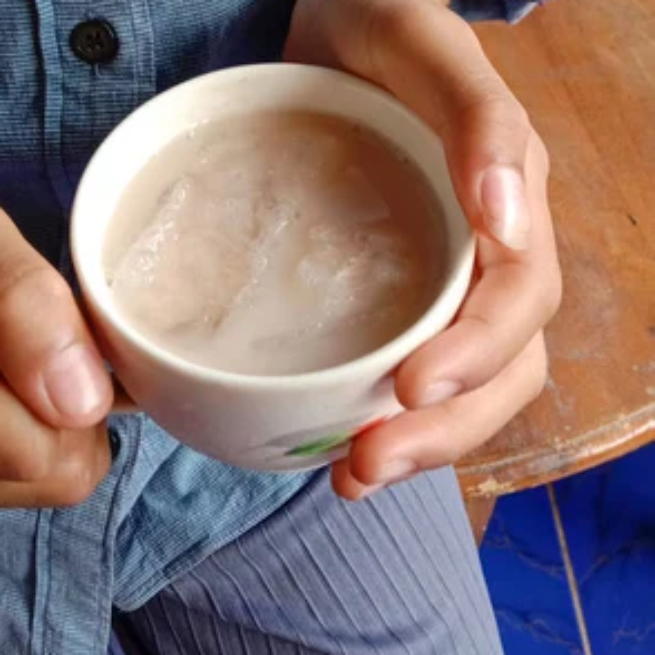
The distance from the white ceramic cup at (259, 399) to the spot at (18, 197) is 0.206 m.
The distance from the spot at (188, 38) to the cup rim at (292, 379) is 0.187 m.
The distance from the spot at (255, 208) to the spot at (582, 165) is 0.249 m.
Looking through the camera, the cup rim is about 0.410 m away.
